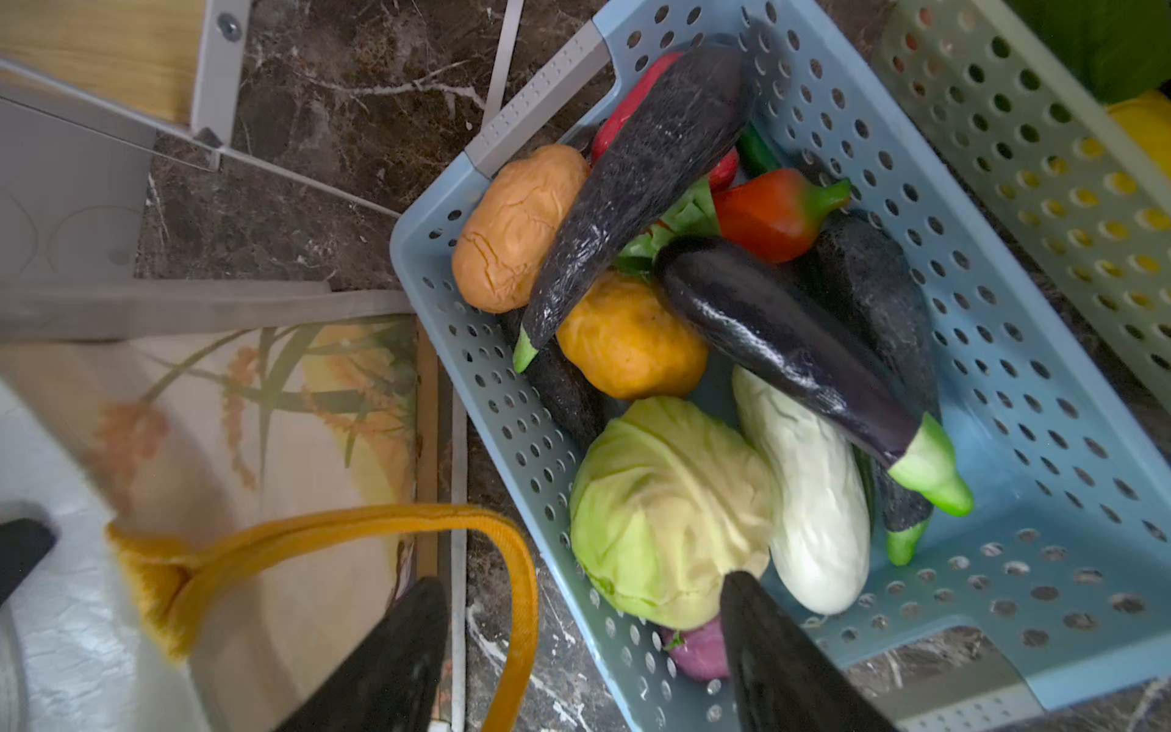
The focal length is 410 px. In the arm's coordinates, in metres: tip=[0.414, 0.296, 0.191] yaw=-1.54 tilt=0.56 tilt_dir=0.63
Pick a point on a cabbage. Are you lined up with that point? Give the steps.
Cabbage: pixel (665, 507)
Going straight down, the gripper lands at: (642, 495)
Offset right in the image ~ 0.009 m
Offset up in the image ~ -0.003 m
Image right, in the arm's axes = (cos(yaw), sin(yaw)) = (cos(-1.54), sin(-1.54)) = (0.031, -1.000)
Image up, in the arm's axes = (-sin(yaw), cos(yaw)) = (1.000, 0.031)
Move = offset right * image right + offset up * image up = 0.009 * (0.031, -1.000) + (-0.003) * (1.000, 0.031) = (-0.003, -0.009) m
Target = tip + move = (0.414, 0.296) + (-0.003, -0.009) = (0.411, 0.287) m
Distance to move = sqrt((-0.003)**2 + (-0.009)**2) = 0.009 m
Lined up (within 0.02 m)? 0.009 < 0.02, so yes
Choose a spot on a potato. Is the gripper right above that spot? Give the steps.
Potato: pixel (516, 227)
Going straight down, the gripper lands at: (642, 495)
Offset right in the image ~ -0.065 m
Offset up in the image ~ 0.110 m
Image right, in the arm's axes = (cos(yaw), sin(yaw)) = (cos(-1.54), sin(-1.54)) = (0.031, -1.000)
Image up, in the arm's axes = (-sin(yaw), cos(yaw)) = (1.000, 0.031)
Move = offset right * image right + offset up * image up = -0.065 * (0.031, -1.000) + 0.110 * (1.000, 0.031) = (0.108, 0.068) m
Target = tip + move = (0.414, 0.296) + (0.108, 0.068) = (0.522, 0.364) m
Distance to move = sqrt(0.108**2 + 0.068**2) = 0.128 m
Lined up (within 0.02 m)? 0.128 >= 0.02, so no
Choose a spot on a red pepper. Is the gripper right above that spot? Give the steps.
Red pepper: pixel (767, 212)
Going straight down, the gripper lands at: (642, 495)
Offset right in the image ~ 0.050 m
Offset up in the image ~ 0.116 m
Image right, in the arm's axes = (cos(yaw), sin(yaw)) = (cos(-1.54), sin(-1.54)) = (0.031, -1.000)
Image up, in the arm's axes = (-sin(yaw), cos(yaw)) = (1.000, 0.031)
Move = offset right * image right + offset up * image up = 0.050 * (0.031, -1.000) + 0.116 * (1.000, 0.031) = (0.118, -0.046) m
Target = tip + move = (0.414, 0.296) + (0.118, -0.046) = (0.532, 0.250) m
Distance to move = sqrt(0.118**2 + (-0.046)**2) = 0.127 m
Lined up (within 0.02 m)? 0.127 >= 0.02, so no
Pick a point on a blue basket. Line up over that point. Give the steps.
Blue basket: pixel (1014, 380)
Going straight down, the gripper lands at: (642, 495)
Offset right in the image ~ 0.138 m
Offset up in the image ~ 0.044 m
Image right, in the arm's axes = (cos(yaw), sin(yaw)) = (cos(-1.54), sin(-1.54)) = (0.031, -1.000)
Image up, in the arm's axes = (-sin(yaw), cos(yaw)) = (1.000, 0.031)
Move = offset right * image right + offset up * image up = 0.138 * (0.031, -1.000) + 0.044 * (1.000, 0.031) = (0.048, -0.137) m
Target = tip + move = (0.414, 0.296) + (0.048, -0.137) = (0.462, 0.159) m
Distance to move = sqrt(0.048**2 + (-0.137)**2) = 0.145 m
Lined up before the move (within 0.02 m)? 0.145 >= 0.02, so no
